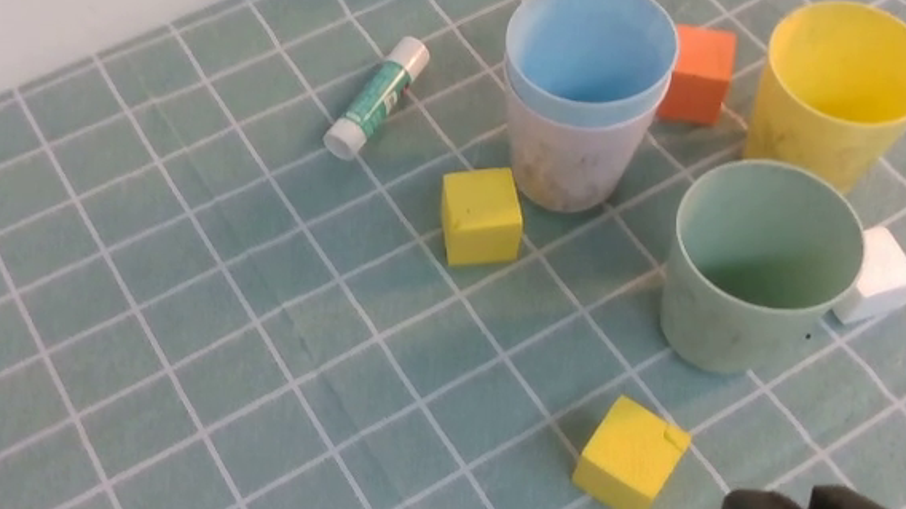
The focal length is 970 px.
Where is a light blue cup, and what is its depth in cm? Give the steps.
Pixel: (590, 53)
Opposite edges: (506, 53), (677, 53)
Size in pixels = 677 − 506 = 171 px
Physical size ≈ 7.7 cm
Distance from the camera = focal length × physical size ÷ size in pixels = 970 × 7.7 ÷ 171 = 43.7 cm
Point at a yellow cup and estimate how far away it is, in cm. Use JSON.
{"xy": [846, 82], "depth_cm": 49.3}
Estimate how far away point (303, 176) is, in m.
0.53
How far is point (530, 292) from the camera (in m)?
0.49
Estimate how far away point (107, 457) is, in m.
0.45
